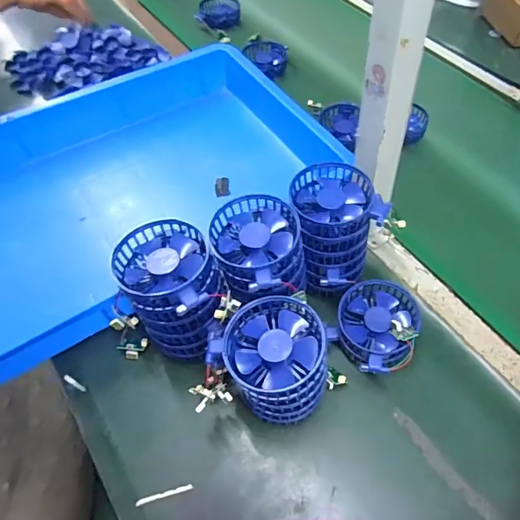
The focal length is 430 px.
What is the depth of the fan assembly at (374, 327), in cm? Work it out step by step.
Endpoints: (378, 279), (378, 373)
Actual span ≈ 10.7 cm
Span in pixels = 373 - 279 = 94 px
Distance from the camera = focal length · actual span / span in pixels = 430 · 10.7 / 94 = 48.9 cm
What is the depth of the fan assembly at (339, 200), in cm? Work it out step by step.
Endpoints: (291, 202), (389, 203)
Actual span ≈ 10.6 cm
Span in pixels = √((389 - 291)² + (203 - 202)²) = 98 px
Distance from the camera = focal length · actual span / span in pixels = 430 · 10.6 / 98 = 46.5 cm
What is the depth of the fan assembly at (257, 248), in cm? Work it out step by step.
Endpoints: (247, 195), (247, 302)
Actual span ≈ 10.8 cm
Span in pixels = 302 - 195 = 107 px
Distance from the camera = focal length · actual span / span in pixels = 430 · 10.8 / 107 = 43.4 cm
